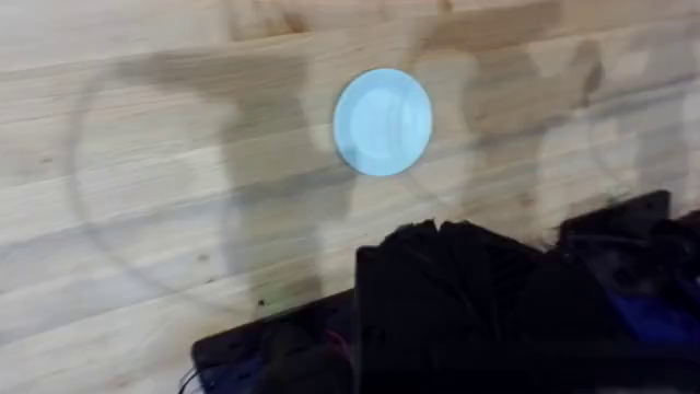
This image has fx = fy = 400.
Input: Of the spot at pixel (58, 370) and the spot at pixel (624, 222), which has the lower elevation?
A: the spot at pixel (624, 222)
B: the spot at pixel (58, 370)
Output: B: the spot at pixel (58, 370)
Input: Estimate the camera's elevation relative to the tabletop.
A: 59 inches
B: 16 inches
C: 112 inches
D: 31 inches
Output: B: 16 inches
